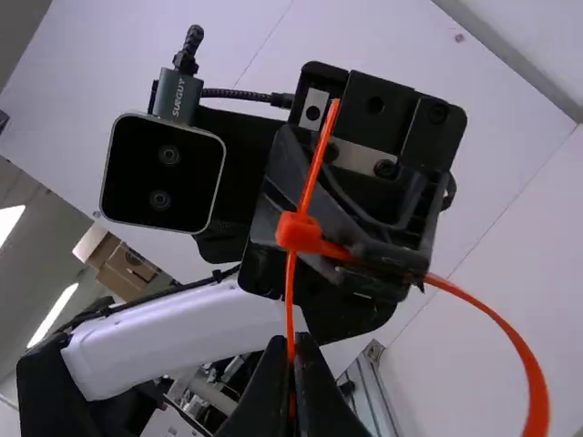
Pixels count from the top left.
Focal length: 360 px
* **the point at (517, 289) depth value:** 22.8 inches
* **the point at (86, 273) depth value:** 163.7 inches
* **the point at (263, 391) depth value:** 2.5 inches
* **the point at (295, 23) depth value:** 27.1 inches
* **the point at (442, 314) depth value:** 27.8 inches
* **the point at (533, 81) depth value:** 27.9 inches
